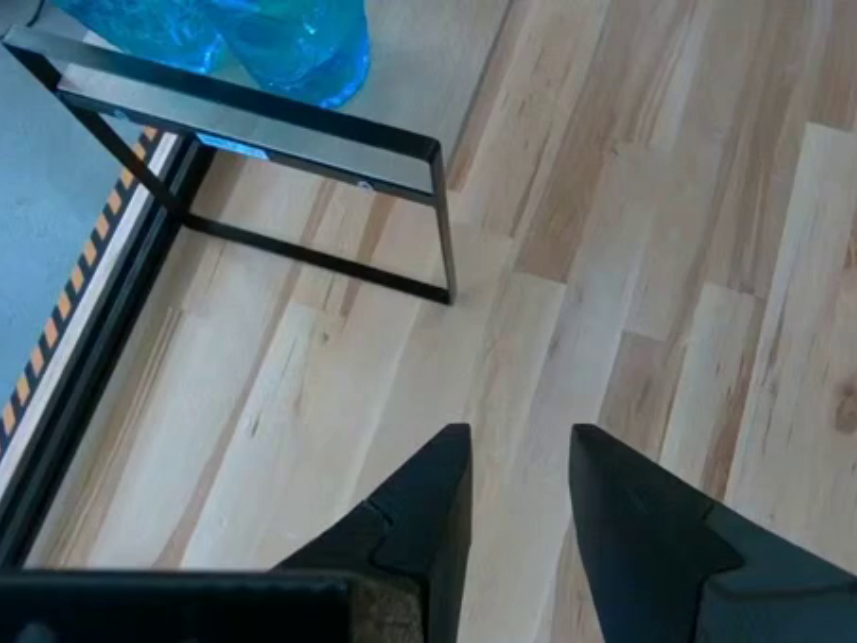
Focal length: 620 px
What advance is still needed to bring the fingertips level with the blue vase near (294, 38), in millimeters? 170 millimeters forward.
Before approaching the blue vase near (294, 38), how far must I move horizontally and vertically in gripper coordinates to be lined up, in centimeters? Move 8.1 centimeters to the left and 8.7 centimeters up.
